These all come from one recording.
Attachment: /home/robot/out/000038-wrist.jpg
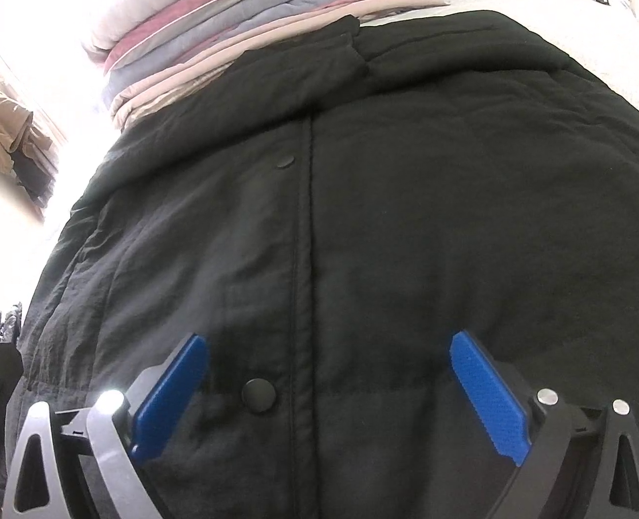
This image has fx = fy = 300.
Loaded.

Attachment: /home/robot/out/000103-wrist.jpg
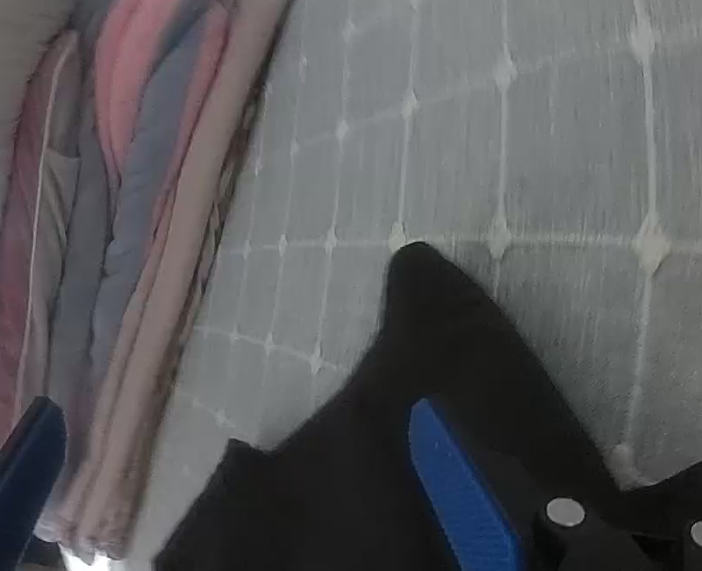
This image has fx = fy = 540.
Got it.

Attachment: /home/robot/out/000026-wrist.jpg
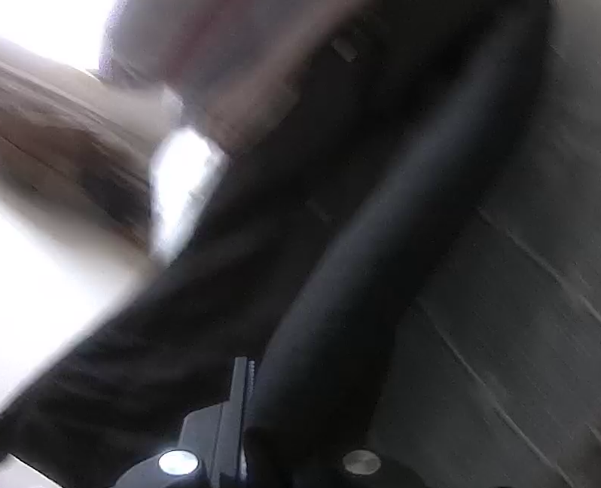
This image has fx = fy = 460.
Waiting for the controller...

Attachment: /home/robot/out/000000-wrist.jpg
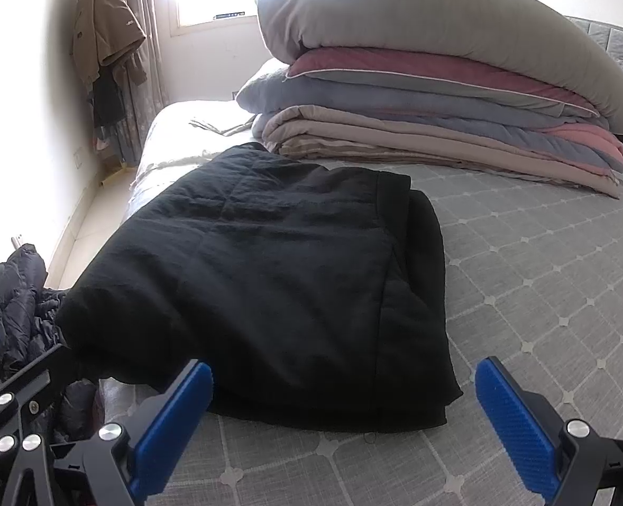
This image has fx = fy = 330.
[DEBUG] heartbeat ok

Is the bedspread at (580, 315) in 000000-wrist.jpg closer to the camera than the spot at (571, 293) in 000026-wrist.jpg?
No.
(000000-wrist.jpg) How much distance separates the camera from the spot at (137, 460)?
2.4in.
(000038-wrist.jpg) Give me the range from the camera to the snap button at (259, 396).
5.1in.
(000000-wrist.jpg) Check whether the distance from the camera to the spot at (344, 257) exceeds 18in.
No.
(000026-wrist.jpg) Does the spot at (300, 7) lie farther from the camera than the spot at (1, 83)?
No.
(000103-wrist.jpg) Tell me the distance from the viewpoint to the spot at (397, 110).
12.7in.
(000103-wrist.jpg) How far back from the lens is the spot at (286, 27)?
20.2in.
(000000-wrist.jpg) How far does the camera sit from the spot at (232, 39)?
79.5in.
